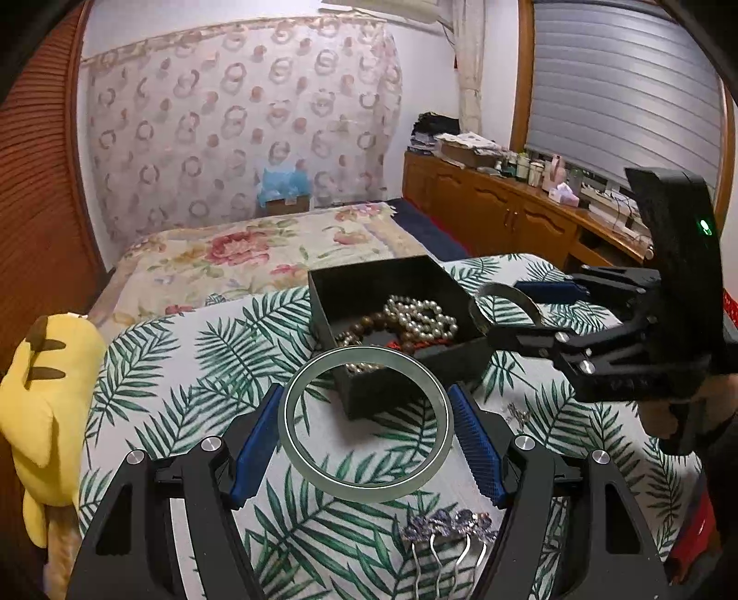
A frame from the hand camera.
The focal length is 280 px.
Work out how far the silver cuff seen at (498, 291) is from the surface at (423, 121). In cm, please.
About 218.8 cm

Say whether the purple flower hair comb seen at (448, 531) sits closer to the lens than the small ornament seen at (519, 413) does. Reply YES or NO.
YES

Roughly how far is the small ornament seen at (519, 413) from the leaf-print cloth seen at (185, 369) in the actual scene (cm)?
About 30.4 cm

How far off is the surface at (423, 121) from whoever took this picture (cm)?
About 179.6 cm

Depth of the floral bed seen at (258, 249) from the viewer (cm)?
About 102.0 cm

Guess how far the silver cuff seen at (498, 291) is from the lens. In cm, please.
About 20.4 cm

how far away is the leaf-print cloth seen at (185, 369) from the camera in this shot
In cm, please.
About 22.3 cm

Tell me the distance from the viewpoint to the surface at (258, 275). In cm, please.
About 87.2 cm

